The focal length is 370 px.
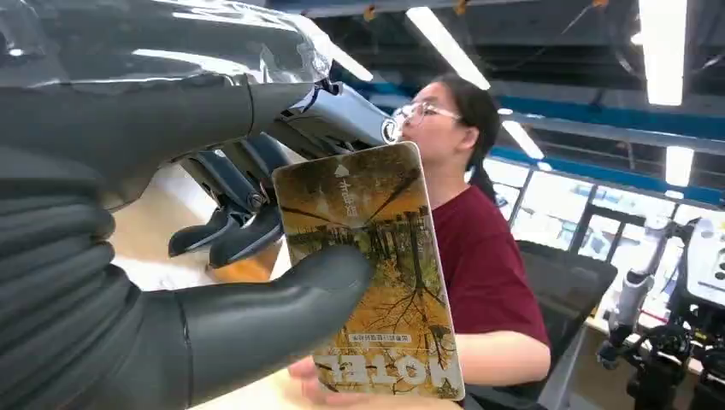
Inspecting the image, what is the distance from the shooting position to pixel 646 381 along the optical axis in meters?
1.319

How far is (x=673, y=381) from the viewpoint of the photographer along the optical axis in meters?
1.261

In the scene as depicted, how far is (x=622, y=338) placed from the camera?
1.426 meters
